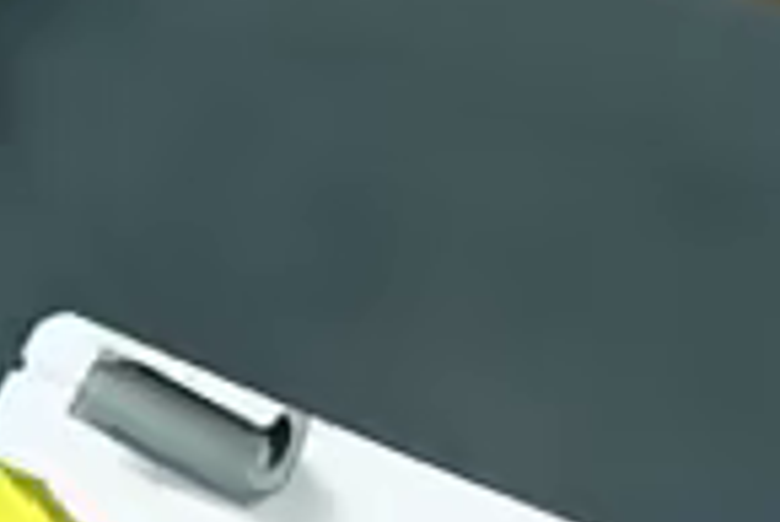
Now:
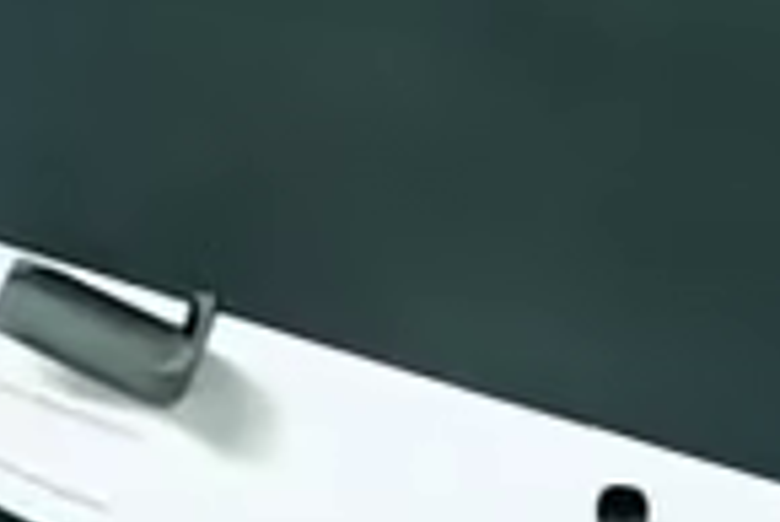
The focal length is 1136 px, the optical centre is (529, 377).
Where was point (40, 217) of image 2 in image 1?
[120, 295]
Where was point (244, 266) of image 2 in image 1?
[327, 364]
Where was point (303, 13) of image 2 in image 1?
[395, 100]
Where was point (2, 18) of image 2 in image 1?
[86, 73]
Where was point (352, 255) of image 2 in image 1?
[435, 362]
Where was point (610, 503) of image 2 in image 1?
out of view
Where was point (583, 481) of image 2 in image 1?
out of view
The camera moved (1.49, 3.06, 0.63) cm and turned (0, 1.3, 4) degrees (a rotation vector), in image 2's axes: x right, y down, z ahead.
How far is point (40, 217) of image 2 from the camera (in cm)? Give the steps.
Same point in image 1: (120, 295)
Lens distortion: too large to triangulate
Estimated depth: about 31.2 cm
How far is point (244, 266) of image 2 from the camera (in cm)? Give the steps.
Same point in image 1: (327, 364)
Lens distortion: small
Corrected for the turn = (327, 364) rotated by (0, -1.3, -4) degrees = (300, 379)
Disparity in y = 379 - 266 = 113 px
Pixels from centre = 379 - 377 = 2 px
Depth = (focal length * move down - pixels from centre * move ahead) / disparity = (1136 * 3.06 - 2 * 0.63) / 113 = (3476.16 - 1.26) / 113 = 3474.9 / 113 = 30.8 cm
